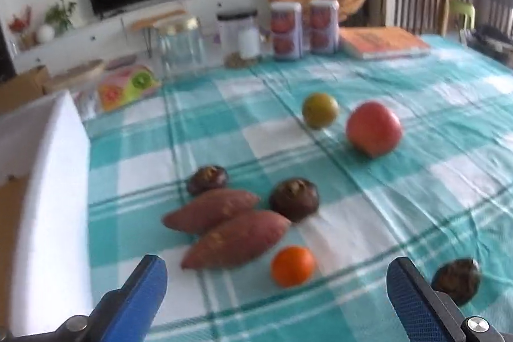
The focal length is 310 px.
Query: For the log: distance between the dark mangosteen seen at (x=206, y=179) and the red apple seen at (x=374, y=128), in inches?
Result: Somewhere around 7.5 in.
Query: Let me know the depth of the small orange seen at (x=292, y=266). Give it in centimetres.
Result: 23.7 cm or so.
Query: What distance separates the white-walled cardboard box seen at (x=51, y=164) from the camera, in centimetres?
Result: Its depth is about 24.6 cm.
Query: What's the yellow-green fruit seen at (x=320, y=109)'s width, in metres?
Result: Probably around 0.051 m.
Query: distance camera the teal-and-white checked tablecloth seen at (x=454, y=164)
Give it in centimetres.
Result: The camera is 34.8 cm from the teal-and-white checked tablecloth seen at (x=454, y=164).
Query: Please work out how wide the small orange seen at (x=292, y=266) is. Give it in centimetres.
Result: About 3.8 cm, judging by the image.
